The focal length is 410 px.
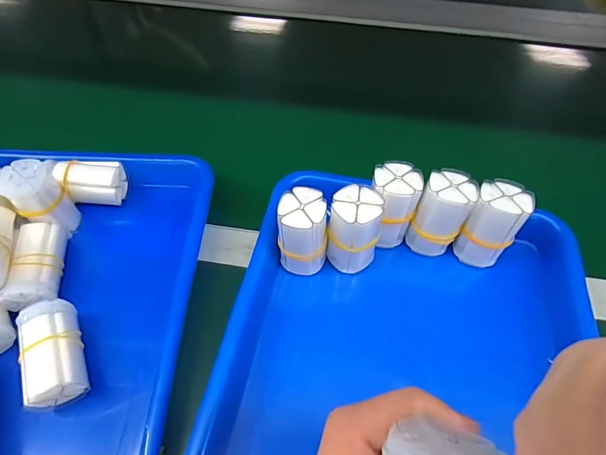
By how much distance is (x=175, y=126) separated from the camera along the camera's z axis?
773mm

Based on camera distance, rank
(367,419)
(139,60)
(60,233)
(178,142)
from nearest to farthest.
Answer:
(367,419)
(60,233)
(178,142)
(139,60)

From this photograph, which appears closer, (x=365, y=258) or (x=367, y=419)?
(x=367, y=419)

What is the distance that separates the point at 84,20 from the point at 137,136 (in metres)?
0.90

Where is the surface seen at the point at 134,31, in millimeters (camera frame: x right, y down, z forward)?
(-582, -674, 1401)

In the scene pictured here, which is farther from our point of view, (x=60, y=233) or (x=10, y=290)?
(x=60, y=233)

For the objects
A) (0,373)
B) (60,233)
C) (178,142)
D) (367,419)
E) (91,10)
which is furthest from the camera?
(91,10)

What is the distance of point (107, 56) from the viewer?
1.38 m

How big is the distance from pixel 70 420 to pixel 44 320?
74mm

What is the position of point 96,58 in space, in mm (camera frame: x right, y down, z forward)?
(-733, -599, 1443)

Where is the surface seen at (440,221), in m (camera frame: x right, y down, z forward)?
(0.105, -0.005, 0.309)

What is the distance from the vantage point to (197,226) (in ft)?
1.14

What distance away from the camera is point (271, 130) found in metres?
0.82

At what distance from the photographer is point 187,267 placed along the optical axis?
0.32m

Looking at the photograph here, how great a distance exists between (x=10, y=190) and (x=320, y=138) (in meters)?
0.62

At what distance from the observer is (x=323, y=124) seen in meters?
0.85

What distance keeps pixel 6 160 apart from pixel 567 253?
1.506ft

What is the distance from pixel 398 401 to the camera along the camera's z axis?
5.42 inches

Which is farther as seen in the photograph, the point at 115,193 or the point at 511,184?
the point at 115,193

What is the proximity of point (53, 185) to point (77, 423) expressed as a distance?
0.19 metres

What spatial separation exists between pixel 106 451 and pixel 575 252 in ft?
1.23

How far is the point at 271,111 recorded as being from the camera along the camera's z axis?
31.98 inches

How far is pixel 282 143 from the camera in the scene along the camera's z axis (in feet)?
2.73
